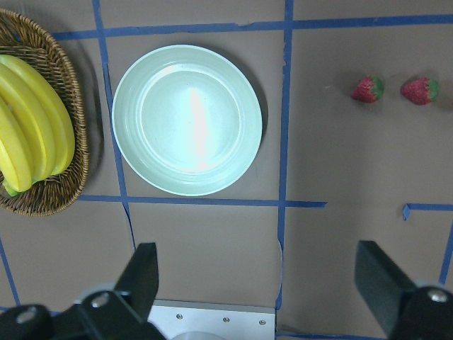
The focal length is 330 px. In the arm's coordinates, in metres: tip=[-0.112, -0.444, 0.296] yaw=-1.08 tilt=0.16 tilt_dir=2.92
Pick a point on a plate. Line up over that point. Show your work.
Plate: pixel (187, 120)
Going straight down, the gripper lands at: (269, 124)
Offset right in the image ≈ -0.109 m
Offset up in the image ≈ 0.006 m
Image right, in the arm's axes = (cos(yaw), sin(yaw)) = (cos(-1.08), sin(-1.08)) = (0.471, -0.882)
Image up, in the arm's axes = (-sin(yaw), cos(yaw)) = (0.882, 0.471)
Move = offset right · image right + offset up · image up = -0.109 · (0.471, -0.882) + 0.006 · (0.882, 0.471) = (-0.046, 0.099) m
Target = tip + move = (-0.112, -0.444) + (-0.046, 0.099) = (-0.158, -0.345) m
Distance to move = √((-0.046)² + 0.099²) = 0.109 m
Lined up to begin with (within 0.02 m)? 0.109 ≥ 0.02, so no
